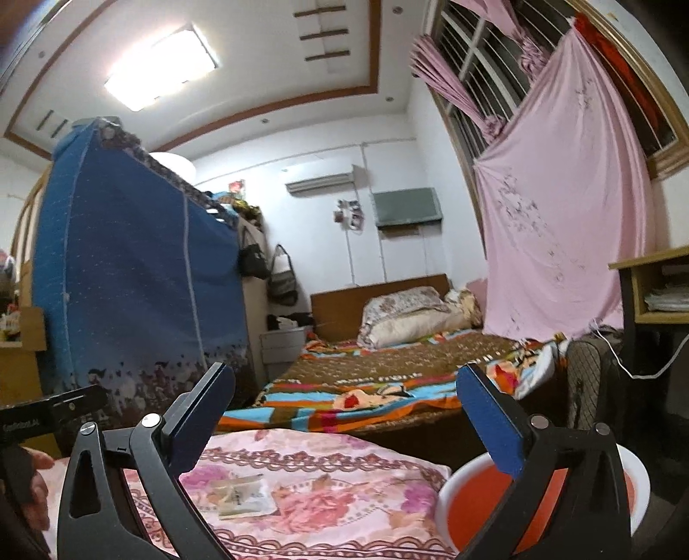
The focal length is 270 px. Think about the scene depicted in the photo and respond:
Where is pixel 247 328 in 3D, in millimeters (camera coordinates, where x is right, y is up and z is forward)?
(-766, -334, 2052)

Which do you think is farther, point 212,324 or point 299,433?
point 212,324

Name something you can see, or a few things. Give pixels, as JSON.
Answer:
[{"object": "white-rimmed orange bin", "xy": [470, 508]}]

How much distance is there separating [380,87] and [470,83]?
1511 millimetres

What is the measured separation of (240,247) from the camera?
6.866 ft

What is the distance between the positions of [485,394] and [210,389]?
10.2 cm

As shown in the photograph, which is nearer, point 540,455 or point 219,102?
point 540,455

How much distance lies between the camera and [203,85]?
6.732ft

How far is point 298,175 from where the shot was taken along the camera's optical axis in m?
2.755

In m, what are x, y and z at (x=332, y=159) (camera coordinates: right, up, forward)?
(-0.105, 1.448, 2.753)

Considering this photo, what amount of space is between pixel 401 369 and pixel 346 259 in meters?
1.712

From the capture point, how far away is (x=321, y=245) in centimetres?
281.3

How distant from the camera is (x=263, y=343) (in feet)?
7.460

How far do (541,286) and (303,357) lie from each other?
1670 millimetres

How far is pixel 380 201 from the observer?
8.973ft

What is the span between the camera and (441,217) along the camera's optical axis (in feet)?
8.615

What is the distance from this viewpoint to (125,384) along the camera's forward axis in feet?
2.273
